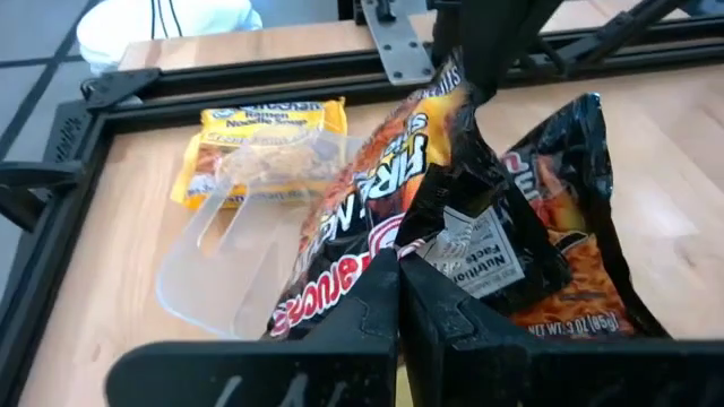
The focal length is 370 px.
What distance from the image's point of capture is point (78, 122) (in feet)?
1.131

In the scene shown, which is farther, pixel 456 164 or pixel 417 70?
pixel 417 70

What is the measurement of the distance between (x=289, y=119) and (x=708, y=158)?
0.382 metres

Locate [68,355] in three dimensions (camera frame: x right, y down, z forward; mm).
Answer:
(-193, 97, 236)

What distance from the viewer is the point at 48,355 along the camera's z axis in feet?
0.773

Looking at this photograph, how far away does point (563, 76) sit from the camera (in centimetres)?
36.8

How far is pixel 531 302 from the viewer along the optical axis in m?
0.146

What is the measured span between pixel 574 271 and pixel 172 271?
0.261 meters

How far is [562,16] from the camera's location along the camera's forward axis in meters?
0.484

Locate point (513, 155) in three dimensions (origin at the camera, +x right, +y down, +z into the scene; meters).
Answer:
(0.080, -0.028, 0.198)

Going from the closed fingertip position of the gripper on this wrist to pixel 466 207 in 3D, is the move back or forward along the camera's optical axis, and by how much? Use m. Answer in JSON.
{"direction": "forward", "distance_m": 0.022}

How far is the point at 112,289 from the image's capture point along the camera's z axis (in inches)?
10.37

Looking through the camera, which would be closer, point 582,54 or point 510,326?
point 510,326

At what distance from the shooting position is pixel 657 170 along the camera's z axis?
32.4 cm

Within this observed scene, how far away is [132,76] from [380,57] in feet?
0.856

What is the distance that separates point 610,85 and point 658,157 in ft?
0.362

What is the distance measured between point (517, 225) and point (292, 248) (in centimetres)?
17.6

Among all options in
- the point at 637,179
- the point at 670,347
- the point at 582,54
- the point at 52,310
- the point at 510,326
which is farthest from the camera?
the point at 582,54

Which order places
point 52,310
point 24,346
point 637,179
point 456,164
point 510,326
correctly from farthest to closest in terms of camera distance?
1. point 637,179
2. point 52,310
3. point 24,346
4. point 456,164
5. point 510,326

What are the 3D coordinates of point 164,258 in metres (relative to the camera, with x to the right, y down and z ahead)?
(-0.153, 0.039, 0.278)

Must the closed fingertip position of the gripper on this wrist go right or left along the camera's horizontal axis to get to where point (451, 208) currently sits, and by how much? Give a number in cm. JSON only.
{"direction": "right", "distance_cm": 2.0}

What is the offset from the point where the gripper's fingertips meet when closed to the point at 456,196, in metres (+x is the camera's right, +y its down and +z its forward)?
(0.022, -0.023, 0.018)

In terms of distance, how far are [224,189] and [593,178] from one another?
0.782 ft

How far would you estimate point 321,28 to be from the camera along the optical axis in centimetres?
47.7

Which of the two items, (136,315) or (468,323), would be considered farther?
(136,315)

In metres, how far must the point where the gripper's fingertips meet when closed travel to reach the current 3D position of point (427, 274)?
0.023

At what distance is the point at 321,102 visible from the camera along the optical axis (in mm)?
368
